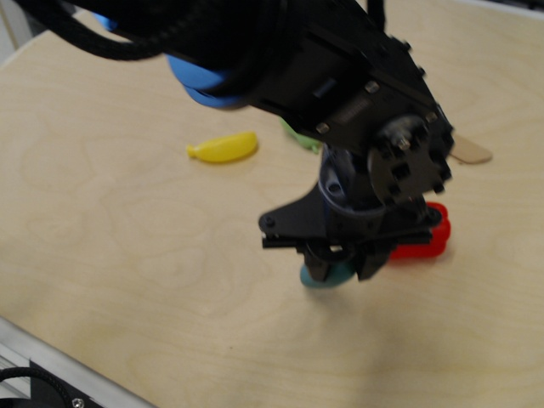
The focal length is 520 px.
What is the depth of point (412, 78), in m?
0.182
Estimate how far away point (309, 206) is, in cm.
29.9
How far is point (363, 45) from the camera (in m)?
0.162
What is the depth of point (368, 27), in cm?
17.9
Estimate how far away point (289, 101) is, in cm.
16.8
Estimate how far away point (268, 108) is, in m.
0.171
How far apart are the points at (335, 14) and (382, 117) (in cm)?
4.0
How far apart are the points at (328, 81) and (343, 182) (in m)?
0.088
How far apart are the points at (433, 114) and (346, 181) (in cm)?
6.0
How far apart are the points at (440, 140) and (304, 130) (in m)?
0.079
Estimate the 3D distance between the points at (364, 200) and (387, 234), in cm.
5.4
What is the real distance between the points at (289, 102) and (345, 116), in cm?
2.0
